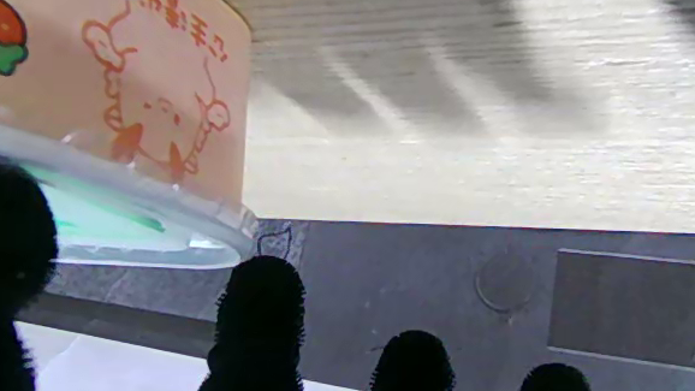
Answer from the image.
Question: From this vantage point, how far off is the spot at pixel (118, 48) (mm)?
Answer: Measured from the camera, the spot at pixel (118, 48) is 110 mm away.

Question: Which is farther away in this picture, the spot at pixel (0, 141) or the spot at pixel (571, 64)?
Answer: Of the spot at pixel (0, 141) and the spot at pixel (571, 64), the camera is farther from the spot at pixel (571, 64).

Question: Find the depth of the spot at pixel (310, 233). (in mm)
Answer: As far as I can tell, the spot at pixel (310, 233) is 445 mm from the camera.

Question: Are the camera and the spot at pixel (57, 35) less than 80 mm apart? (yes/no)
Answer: no

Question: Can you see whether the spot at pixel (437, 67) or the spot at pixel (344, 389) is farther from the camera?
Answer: Seen from the camera, of the spot at pixel (437, 67) and the spot at pixel (344, 389) the further one is the spot at pixel (344, 389).

